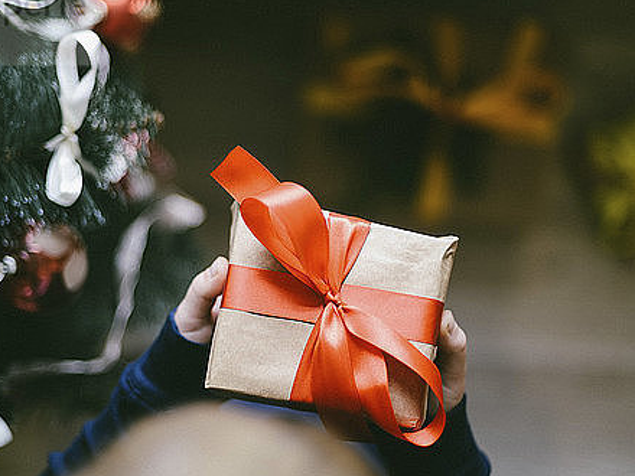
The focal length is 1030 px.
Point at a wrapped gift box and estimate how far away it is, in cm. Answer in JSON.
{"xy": [293, 313], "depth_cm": 62.4}
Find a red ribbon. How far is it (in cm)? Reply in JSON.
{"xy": [339, 320], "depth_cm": 61.6}
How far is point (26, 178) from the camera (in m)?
0.627
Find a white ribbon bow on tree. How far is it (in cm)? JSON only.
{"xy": [74, 114], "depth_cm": 62.2}
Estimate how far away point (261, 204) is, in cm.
60.4
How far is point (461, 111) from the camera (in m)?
0.896
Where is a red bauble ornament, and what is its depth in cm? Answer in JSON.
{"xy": [48, 269], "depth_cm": 68.0}
